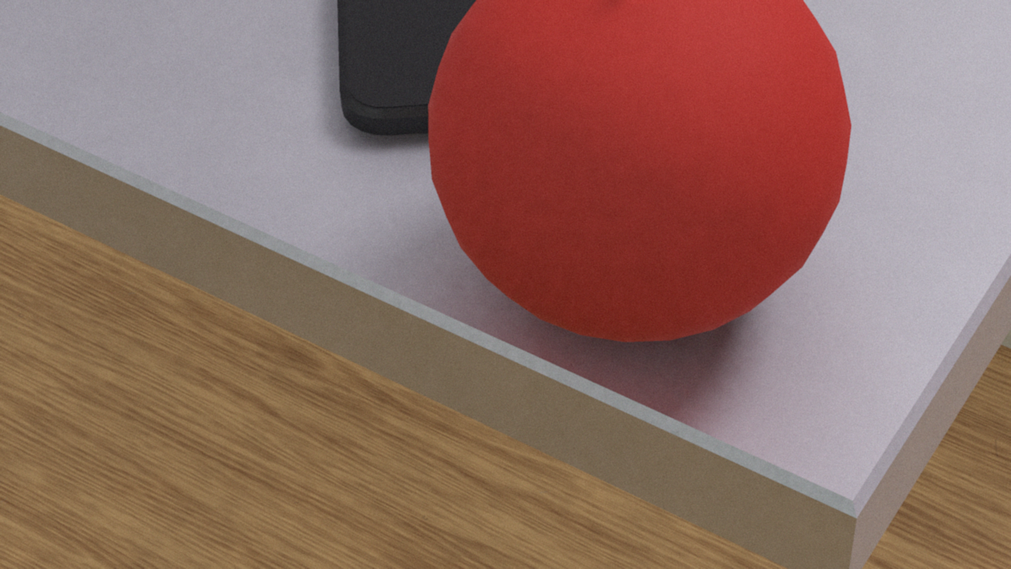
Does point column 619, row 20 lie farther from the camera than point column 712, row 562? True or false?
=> false
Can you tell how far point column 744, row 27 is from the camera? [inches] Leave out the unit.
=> 15.5
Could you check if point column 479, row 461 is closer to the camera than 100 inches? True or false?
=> true
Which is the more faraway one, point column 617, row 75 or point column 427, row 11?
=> point column 427, row 11
